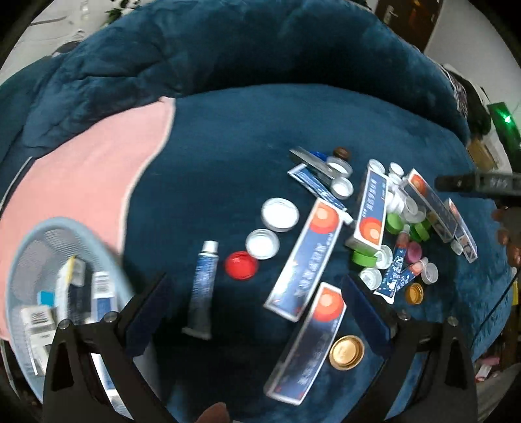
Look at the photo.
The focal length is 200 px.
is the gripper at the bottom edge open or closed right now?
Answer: The gripper is open.
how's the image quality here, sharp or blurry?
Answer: fairly sharp, a bit soft
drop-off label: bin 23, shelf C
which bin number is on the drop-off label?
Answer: bin 23
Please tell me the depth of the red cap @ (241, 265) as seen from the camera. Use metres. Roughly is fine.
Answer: 0.19 meters.
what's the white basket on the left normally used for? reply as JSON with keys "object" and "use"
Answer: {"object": "white basket", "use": "holding and storing loose items"}
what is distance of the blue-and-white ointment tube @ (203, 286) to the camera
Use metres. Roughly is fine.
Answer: 0.17 meters.
